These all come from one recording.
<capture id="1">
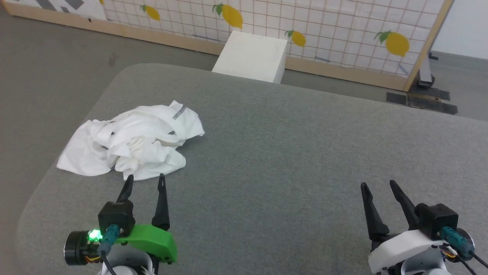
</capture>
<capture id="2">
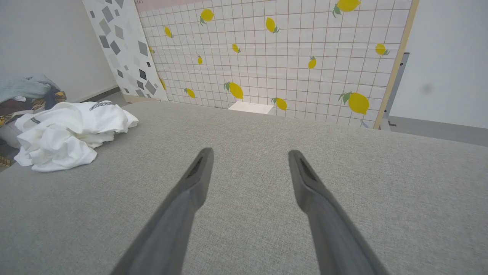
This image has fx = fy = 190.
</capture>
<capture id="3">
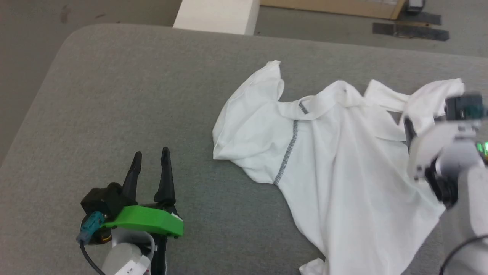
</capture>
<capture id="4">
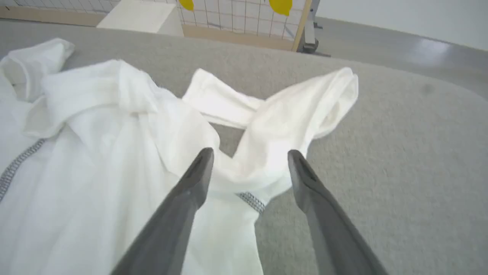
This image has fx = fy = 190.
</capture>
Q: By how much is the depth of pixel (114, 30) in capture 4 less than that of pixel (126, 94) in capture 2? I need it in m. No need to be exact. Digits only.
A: 1.27
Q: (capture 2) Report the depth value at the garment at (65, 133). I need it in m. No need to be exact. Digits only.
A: 0.32
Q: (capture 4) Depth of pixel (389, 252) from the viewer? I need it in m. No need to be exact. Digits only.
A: 0.14
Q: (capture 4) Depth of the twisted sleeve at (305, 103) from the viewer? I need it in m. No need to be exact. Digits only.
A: 0.16
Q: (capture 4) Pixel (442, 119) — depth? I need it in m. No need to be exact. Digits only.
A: 0.22
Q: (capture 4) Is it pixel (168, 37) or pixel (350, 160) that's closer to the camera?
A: pixel (350, 160)
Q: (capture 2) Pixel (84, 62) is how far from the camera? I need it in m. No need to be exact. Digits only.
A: 1.56
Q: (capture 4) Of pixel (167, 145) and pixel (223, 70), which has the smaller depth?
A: pixel (167, 145)
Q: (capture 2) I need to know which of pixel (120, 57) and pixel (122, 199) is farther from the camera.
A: pixel (120, 57)
